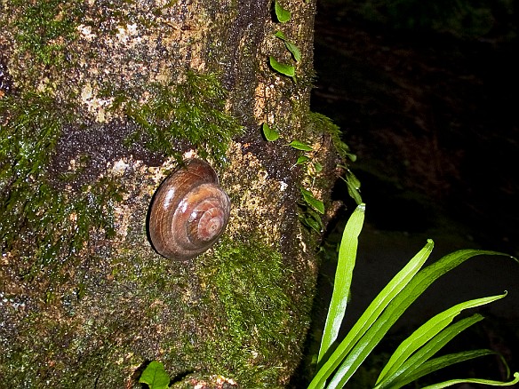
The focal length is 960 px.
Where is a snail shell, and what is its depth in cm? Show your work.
Location: (188, 211)
Edge pixels: (170, 258), (206, 162)
Apparent size = sqrt((206 - 170)**2 + (258 - 162)**2) = 103 px
Physical size ~ 5.5 cm
Depth = focal length * physical size / apparent size = 960 * 5.5 / 103 = 51.3 cm
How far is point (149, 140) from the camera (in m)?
0.509
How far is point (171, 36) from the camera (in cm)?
49.9
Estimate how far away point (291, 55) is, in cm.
57.3
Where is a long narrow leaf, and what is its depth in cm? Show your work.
Location: (342, 279)
Edge pixels: (319, 361), (360, 204)
Apparent size = sqrt((360 - 319)**2 + (361 - 204)**2) = 162 px
Physical size ~ 9.1 cm
Depth = focal length * physical size / apparent size = 960 * 9.1 / 162 = 53.9 cm
